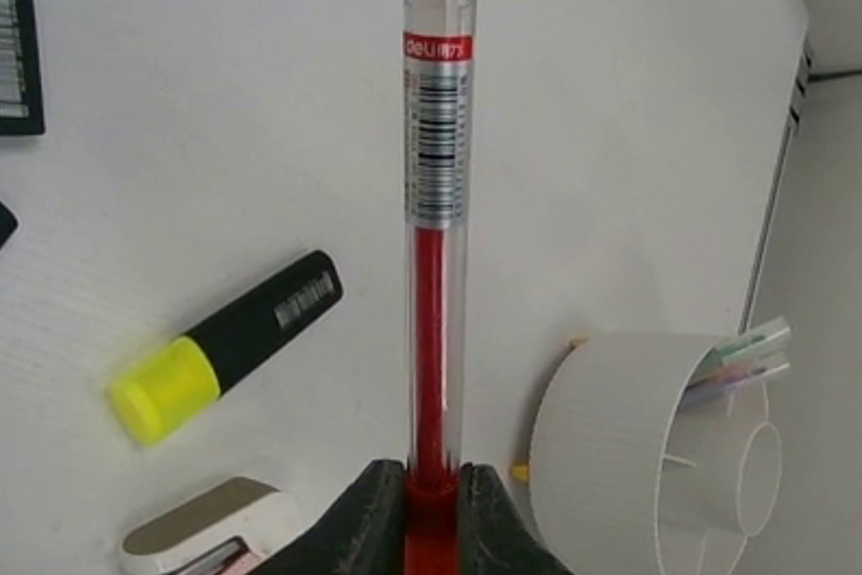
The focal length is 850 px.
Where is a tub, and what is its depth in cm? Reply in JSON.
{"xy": [632, 469], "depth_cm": 41.9}
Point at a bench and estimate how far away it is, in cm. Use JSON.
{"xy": [207, 109], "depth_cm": 30.6}
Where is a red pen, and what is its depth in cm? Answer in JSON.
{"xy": [438, 240], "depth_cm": 11.9}
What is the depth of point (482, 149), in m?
0.426
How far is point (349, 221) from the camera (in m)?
0.365
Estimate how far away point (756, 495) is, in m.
0.478
